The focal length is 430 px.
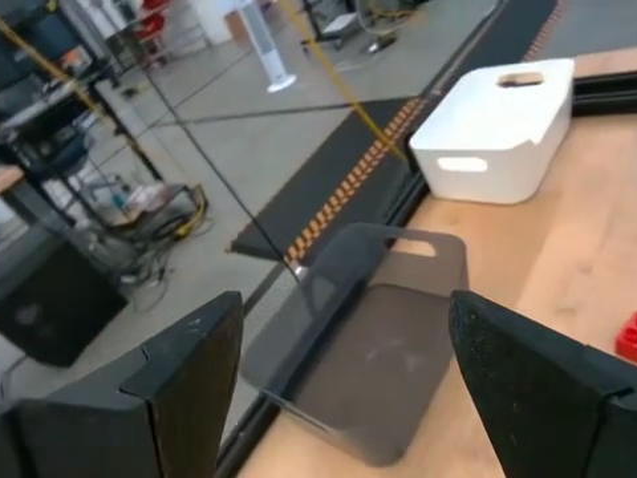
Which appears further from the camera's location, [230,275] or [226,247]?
[226,247]

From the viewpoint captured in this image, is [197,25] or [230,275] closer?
[230,275]

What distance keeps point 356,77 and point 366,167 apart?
4.723ft

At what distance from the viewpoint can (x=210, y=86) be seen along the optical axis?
4.957 meters

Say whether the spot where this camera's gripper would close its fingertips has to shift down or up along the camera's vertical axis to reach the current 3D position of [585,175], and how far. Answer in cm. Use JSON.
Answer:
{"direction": "up", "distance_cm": 9.0}

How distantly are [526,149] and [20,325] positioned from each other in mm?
2258

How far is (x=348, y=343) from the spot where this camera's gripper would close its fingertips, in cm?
34.0

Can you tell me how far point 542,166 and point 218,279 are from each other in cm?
184.9

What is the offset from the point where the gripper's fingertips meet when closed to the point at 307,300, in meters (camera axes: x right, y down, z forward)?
(-0.018, 0.041, 0.316)

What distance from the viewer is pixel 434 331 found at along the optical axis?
40.8cm

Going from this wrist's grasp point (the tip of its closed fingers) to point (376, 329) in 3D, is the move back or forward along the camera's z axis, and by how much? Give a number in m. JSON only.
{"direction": "forward", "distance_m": 0.327}

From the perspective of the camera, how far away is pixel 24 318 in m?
1.955

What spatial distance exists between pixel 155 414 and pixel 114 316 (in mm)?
2490

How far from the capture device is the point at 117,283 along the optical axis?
2.405 m

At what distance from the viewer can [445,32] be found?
335.7 cm

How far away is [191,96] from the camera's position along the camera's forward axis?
4.830 m

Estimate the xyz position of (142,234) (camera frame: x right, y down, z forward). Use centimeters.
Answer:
(-109.5, -2.9, 263.4)

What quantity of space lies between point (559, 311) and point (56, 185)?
108.06 inches

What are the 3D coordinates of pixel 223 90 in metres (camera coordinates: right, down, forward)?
(-1.029, -1.598, 4.619)

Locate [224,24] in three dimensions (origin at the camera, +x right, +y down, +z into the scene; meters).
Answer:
(-1.163, -2.656, 5.291)

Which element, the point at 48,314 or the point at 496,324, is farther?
the point at 48,314

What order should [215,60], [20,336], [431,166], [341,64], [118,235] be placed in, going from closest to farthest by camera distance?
1. [431,166]
2. [20,336]
3. [118,235]
4. [341,64]
5. [215,60]

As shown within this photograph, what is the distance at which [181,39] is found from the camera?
5218mm

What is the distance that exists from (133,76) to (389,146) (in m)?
3.729

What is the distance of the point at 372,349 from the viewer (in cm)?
42.0

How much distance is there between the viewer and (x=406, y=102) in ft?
8.913

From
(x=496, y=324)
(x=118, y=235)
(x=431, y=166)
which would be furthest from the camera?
(x=118, y=235)
